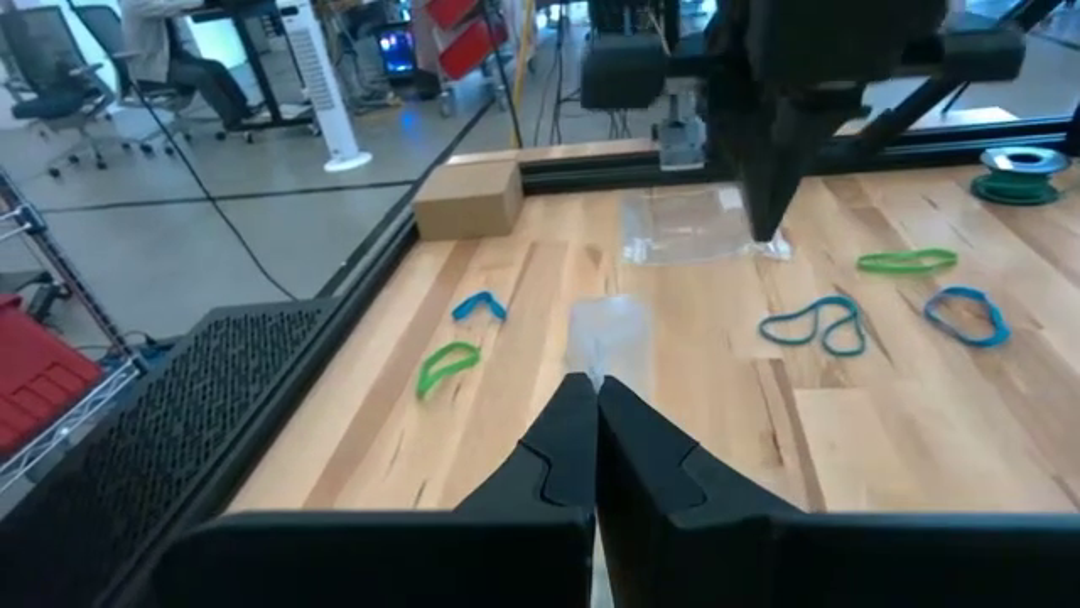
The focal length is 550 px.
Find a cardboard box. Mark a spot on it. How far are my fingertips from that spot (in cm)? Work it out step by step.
Where the fingertips would meet: pixel (595, 405), depth ≈ 11.0 cm
Cardboard box: pixel (466, 203), depth ≈ 59.7 cm
Ahead = object depth − fingertip depth = 59.7 − 11.0 = 48.7 cm
Right of the fingertips ≈ -9.5 cm
Down from the fingertips ≈ -13.4 cm
Straight-line distance = √(ahead² + right² + down²) = √(48.7² + (-9.5)² + (-13.4)²) = 51.4 cm
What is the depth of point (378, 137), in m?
3.799
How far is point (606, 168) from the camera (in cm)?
69.1
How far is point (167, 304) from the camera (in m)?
2.246
